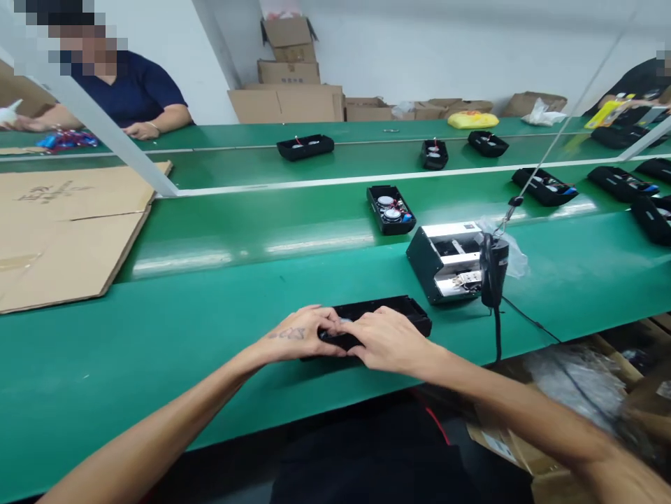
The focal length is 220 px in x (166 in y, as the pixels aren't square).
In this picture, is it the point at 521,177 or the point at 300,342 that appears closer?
the point at 300,342

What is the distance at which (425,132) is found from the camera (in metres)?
1.119

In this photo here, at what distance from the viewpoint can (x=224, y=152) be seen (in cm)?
102.1

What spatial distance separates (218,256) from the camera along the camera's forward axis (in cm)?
60.6

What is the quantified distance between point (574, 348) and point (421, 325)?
0.878 meters

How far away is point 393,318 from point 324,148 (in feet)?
3.130

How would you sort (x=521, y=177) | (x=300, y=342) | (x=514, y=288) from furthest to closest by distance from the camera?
(x=521, y=177) → (x=514, y=288) → (x=300, y=342)

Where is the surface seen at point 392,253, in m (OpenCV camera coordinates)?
(0.152, 0.004, 0.556)

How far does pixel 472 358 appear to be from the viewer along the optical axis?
369 millimetres

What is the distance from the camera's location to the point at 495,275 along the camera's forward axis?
29.9 cm

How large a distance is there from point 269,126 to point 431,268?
1303mm

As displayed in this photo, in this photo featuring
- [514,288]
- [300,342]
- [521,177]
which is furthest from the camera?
[521,177]

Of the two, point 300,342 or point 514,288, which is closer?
point 300,342

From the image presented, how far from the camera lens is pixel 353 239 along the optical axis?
2.013 feet

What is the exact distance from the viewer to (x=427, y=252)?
419mm

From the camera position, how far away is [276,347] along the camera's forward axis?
0.995 feet

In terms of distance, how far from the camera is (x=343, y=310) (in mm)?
439

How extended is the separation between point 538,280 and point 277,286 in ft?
2.103

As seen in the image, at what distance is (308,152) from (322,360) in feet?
3.186

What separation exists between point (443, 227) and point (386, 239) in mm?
208

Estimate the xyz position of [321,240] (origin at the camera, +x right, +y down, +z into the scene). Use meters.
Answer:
(-0.035, -0.041, 0.618)

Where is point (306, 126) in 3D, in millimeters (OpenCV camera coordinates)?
(-147, -887, 1204)
